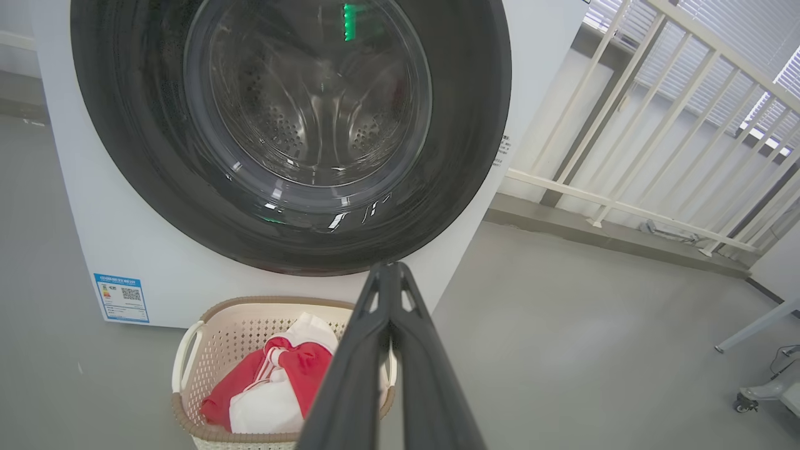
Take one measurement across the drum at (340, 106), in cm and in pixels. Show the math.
True span: about 30.9 cm
Edges: (189, 106), (431, 106)
Apparent span = 431 - 189 = 242 px
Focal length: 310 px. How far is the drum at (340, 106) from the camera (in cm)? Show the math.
Depth = focal length * true span / apparent span = 310 * 30.9 / 242 = 39.6 cm
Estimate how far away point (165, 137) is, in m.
0.35
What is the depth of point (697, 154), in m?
1.73
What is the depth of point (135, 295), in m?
0.50
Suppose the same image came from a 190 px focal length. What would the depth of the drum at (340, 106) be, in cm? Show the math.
Depth = focal length * true span / apparent span = 190 * 30.9 / 242 = 24.3 cm
